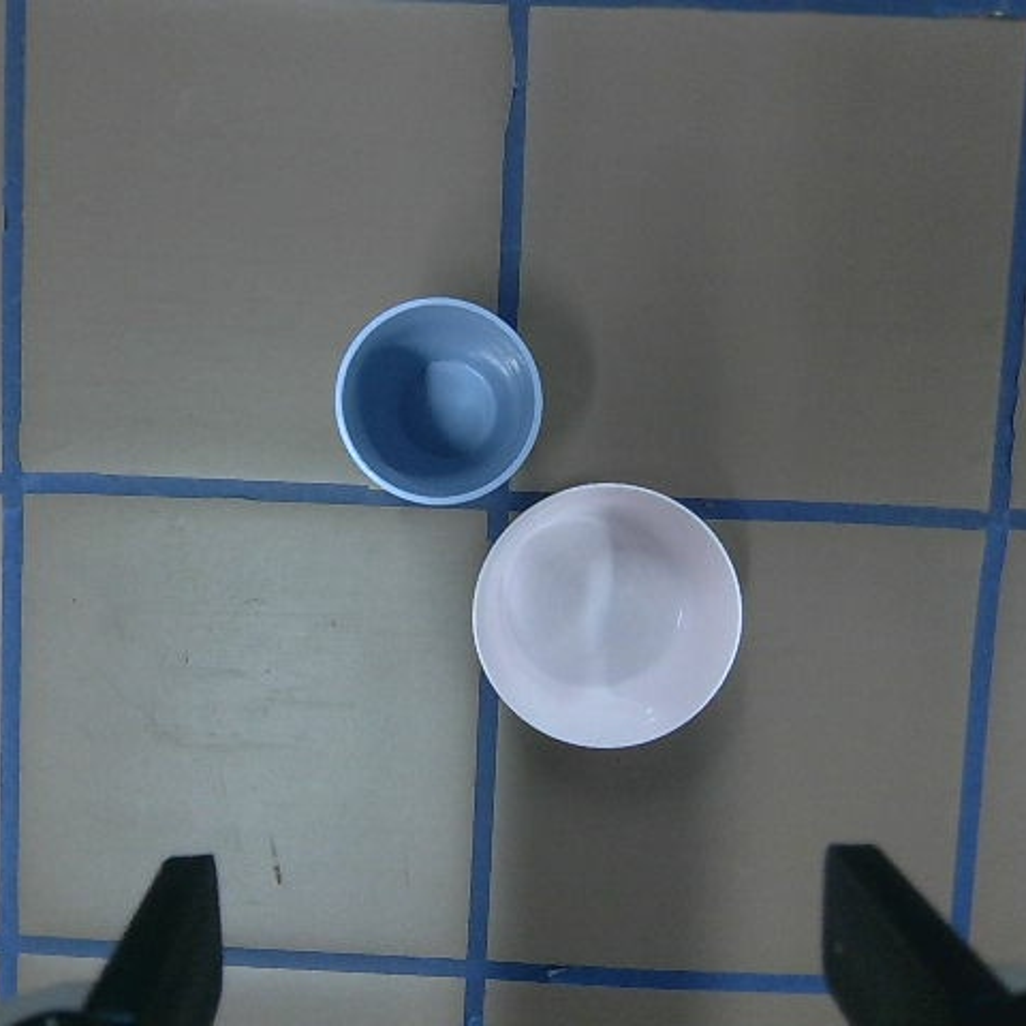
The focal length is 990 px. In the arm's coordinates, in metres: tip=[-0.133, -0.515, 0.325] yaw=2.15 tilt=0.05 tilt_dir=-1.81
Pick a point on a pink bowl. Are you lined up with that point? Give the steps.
Pink bowl: pixel (610, 614)
Spot straight below the gripper: (486, 590)
Offset right in the image ≈ 0.060 m
Offset up in the image ≈ -0.014 m
Image right, in the arm's axes = (cos(yaw), sin(yaw)) = (cos(2.15), sin(2.15)) = (-0.547, 0.837)
Image up, in the arm's axes = (-sin(yaw), cos(yaw)) = (-0.837, -0.547)
Move = offset right · image right + offset up · image up = 0.060 · (-0.547, 0.837) + (-0.014) · (-0.837, -0.547) = (-0.021, 0.058) m
New position = tip + move = (-0.133, -0.515) + (-0.021, 0.058) = (-0.154, -0.457) m
Length of the move = √((-0.021)² + 0.058²) = 0.062 m
Lined up (within 0.02 m)? 0.062 ≥ 0.02, so no
